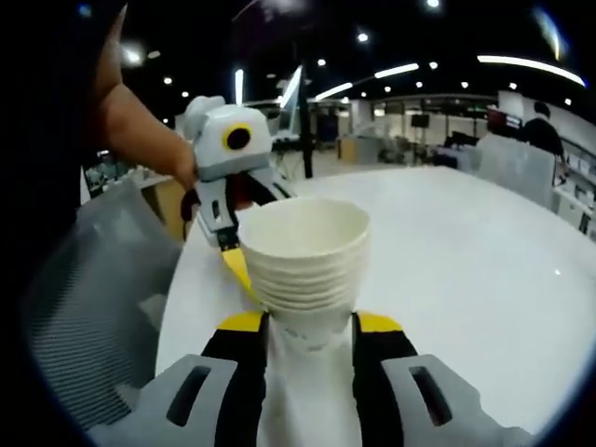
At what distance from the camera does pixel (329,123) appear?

about 505.6 cm

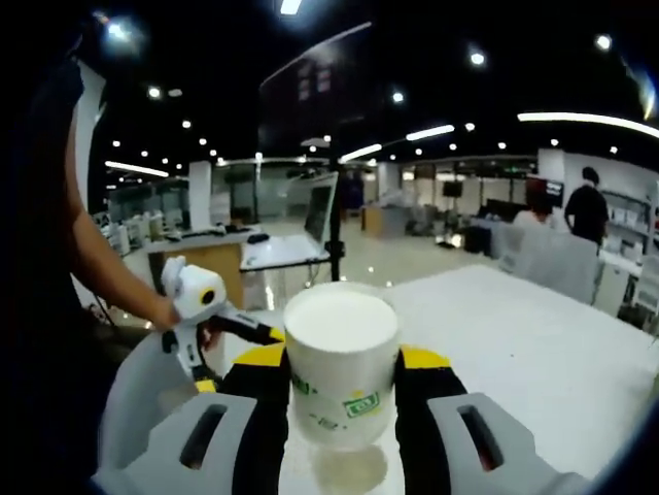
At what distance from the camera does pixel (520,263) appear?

about 81.2 cm

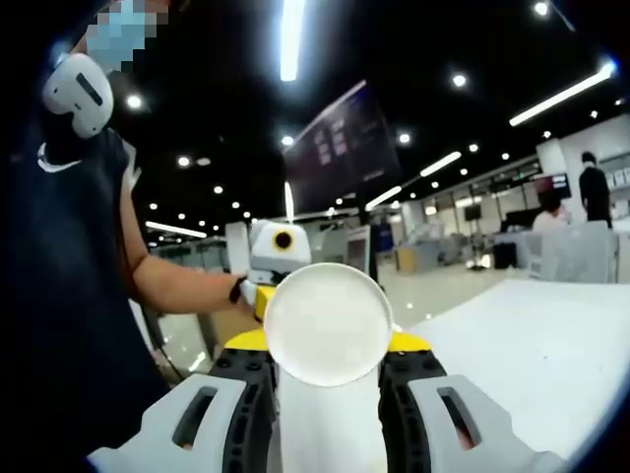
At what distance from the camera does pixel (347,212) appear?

about 570.2 cm

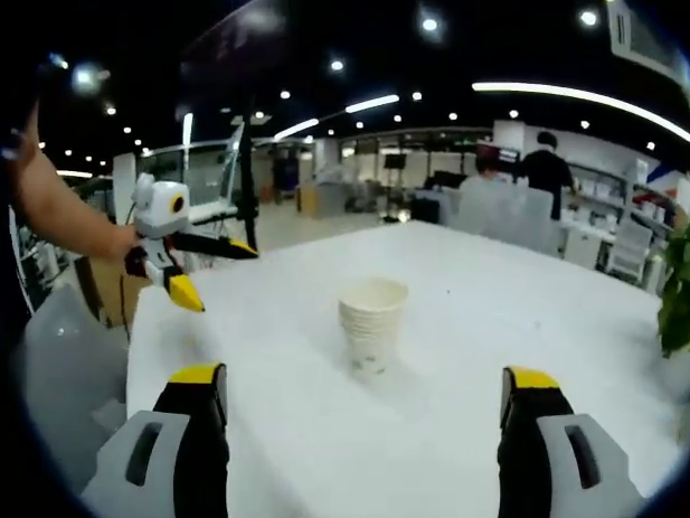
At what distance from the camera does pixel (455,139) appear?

about 452.5 cm

